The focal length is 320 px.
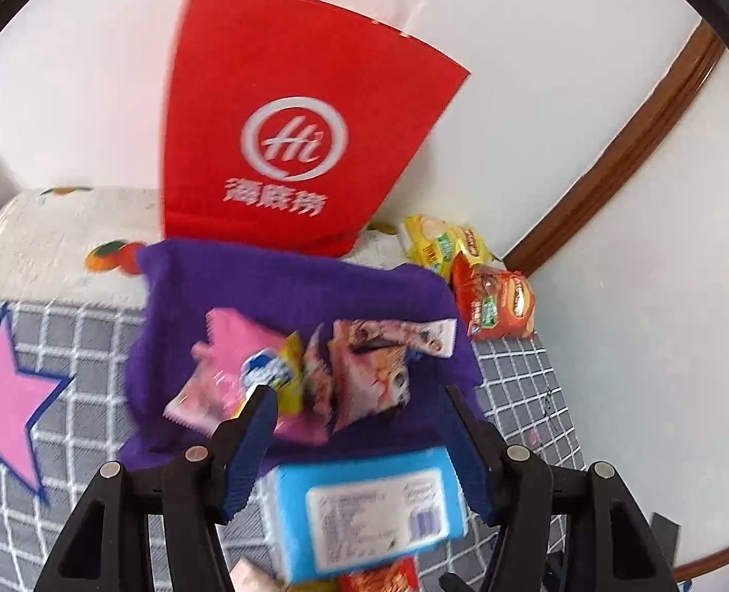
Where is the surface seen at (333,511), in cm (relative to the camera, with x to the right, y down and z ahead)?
(-2.1, 14.6, 17.7)

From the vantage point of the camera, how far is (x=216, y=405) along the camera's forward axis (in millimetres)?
206

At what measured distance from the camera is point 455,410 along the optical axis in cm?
9.6

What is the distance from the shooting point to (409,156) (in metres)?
0.273

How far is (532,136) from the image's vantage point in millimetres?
415

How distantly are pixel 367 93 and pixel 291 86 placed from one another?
5.8cm

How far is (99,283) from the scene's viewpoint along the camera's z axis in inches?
9.24

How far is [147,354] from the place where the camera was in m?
0.201

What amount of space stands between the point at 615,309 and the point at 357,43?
63.7 centimetres

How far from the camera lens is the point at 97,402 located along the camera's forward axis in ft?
0.592

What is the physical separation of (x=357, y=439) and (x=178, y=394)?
166 millimetres

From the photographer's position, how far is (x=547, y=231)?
60.6 centimetres

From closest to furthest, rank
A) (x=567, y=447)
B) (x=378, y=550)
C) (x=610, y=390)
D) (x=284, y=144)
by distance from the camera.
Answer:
1. (x=378, y=550)
2. (x=284, y=144)
3. (x=567, y=447)
4. (x=610, y=390)

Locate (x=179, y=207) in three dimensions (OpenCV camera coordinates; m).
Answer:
(-0.180, -0.089, 0.261)

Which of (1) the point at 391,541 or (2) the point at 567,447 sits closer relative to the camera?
(1) the point at 391,541

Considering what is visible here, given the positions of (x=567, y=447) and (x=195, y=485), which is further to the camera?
(x=567, y=447)

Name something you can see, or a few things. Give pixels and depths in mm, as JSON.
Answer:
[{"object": "purple cloth", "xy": [280, 288], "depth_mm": 318}]

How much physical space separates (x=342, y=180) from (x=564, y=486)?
0.281 m
